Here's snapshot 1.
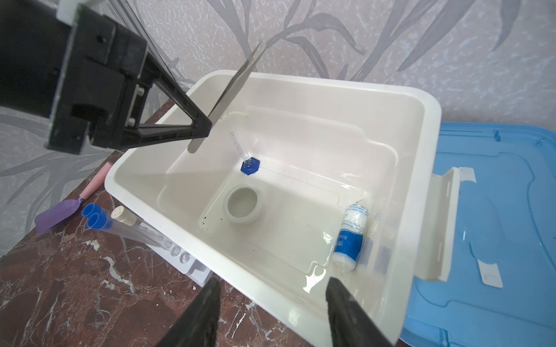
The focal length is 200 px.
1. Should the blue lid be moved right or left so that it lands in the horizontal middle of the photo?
Left.
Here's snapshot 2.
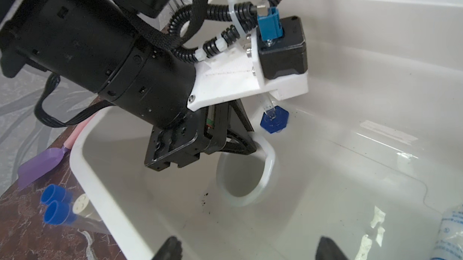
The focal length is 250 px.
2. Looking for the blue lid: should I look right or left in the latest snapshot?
Left.
